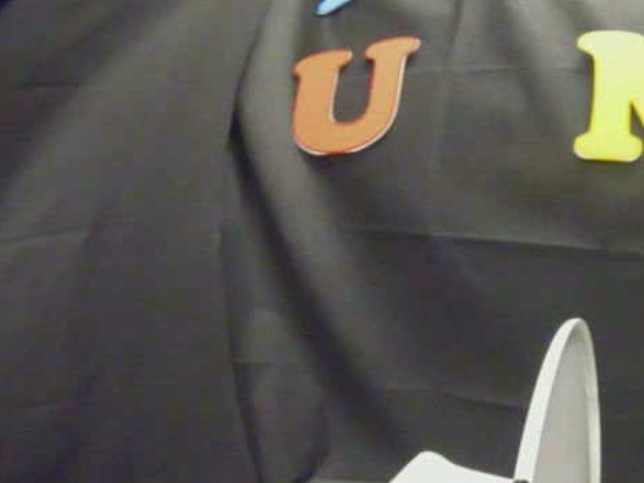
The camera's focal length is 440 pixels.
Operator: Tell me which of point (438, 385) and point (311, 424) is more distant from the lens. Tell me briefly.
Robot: Point (311, 424) is farther.
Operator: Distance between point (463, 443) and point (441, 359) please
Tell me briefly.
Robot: Roughly 26.3 cm in a straight line.
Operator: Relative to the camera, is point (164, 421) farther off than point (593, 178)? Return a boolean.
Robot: True
